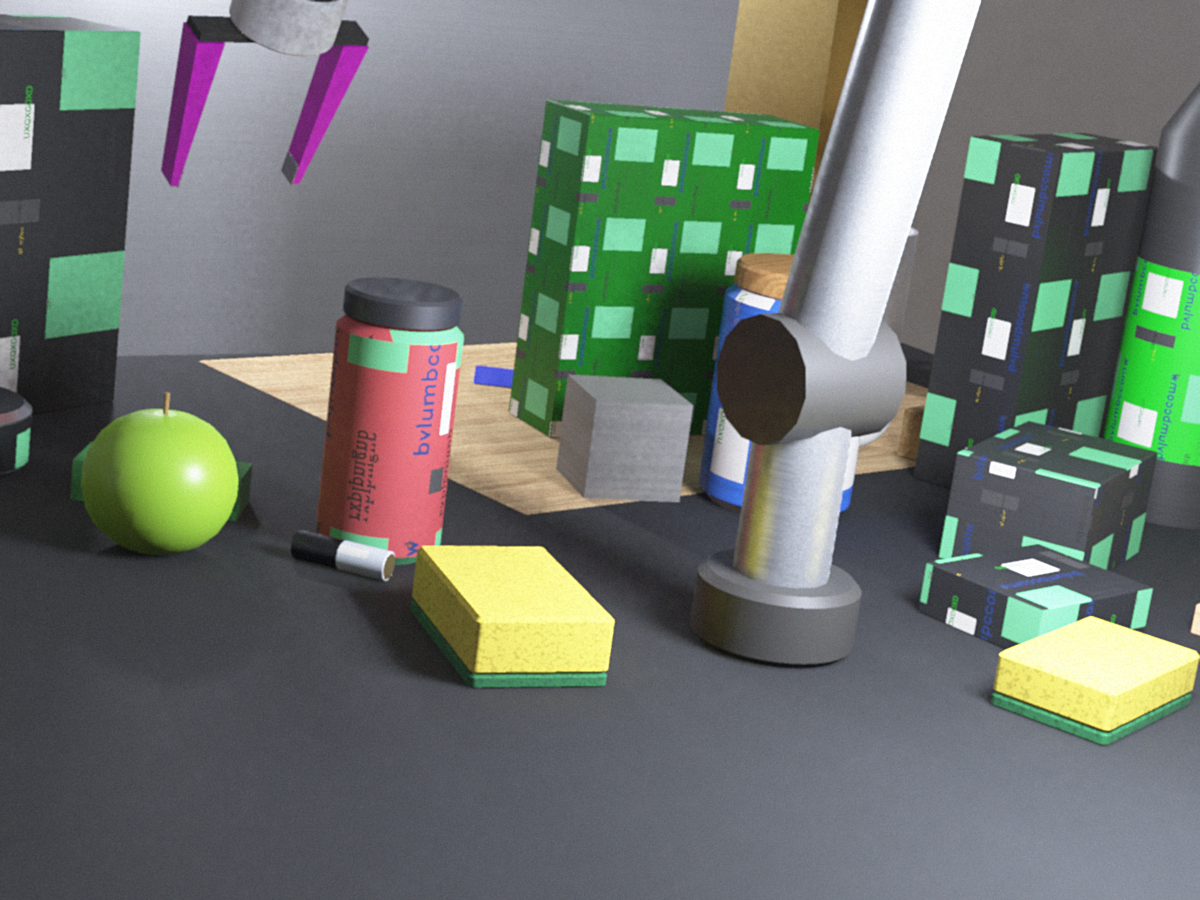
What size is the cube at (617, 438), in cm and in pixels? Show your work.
Physical size ≈ 7.5 cm
Endpoints: (561, 431), (686, 447)
Apparent size = sqrt((686 - 561)^2 + (447 - 431)^2) = 126 px
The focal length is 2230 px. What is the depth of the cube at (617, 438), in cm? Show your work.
Depth = focal length * physical size / apparent size = 2230 * 7.5 / 126 = 132.7 cm
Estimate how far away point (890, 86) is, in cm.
95.2
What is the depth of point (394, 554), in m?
1.091
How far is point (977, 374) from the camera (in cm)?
135.6
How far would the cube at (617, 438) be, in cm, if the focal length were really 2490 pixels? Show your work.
Depth = focal length * physical size / apparent size = 2490 * 7.5 / 126 = 148.2 cm
